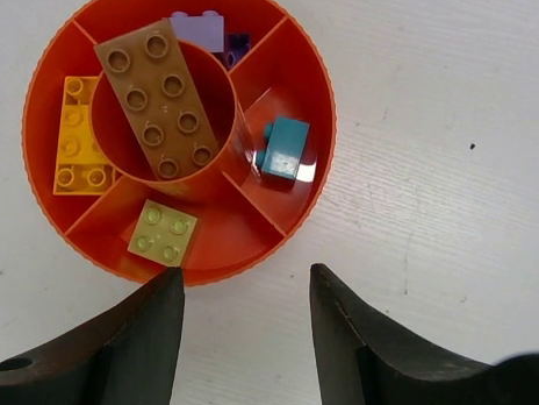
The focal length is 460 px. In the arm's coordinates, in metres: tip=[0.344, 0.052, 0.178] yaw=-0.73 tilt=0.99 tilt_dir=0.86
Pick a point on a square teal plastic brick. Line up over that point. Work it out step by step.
Square teal plastic brick: pixel (285, 134)
Spot straight below the gripper: (264, 273)
Offset right in the picture: about 0.015 m
Offset up in the picture: about 0.073 m
Picture right, in the arm's axes = (cos(yaw), sin(yaw)) = (cos(-0.73), sin(-0.73)) = (0.745, -0.667)
Picture up, in the arm's axes = (-sin(yaw), cos(yaw)) = (0.667, 0.745)
Move = offset right * picture right + offset up * picture up = 0.015 * (0.745, -0.667) + 0.073 * (0.667, 0.745) = (0.060, 0.044) m
Target = tip + move = (0.344, 0.052) + (0.060, 0.044) = (0.404, 0.096) m
Length of the move = sqrt(0.060^2 + 0.044^2) = 0.074 m
Lined up already (within 0.02 m)? 0.074 >= 0.02, so no
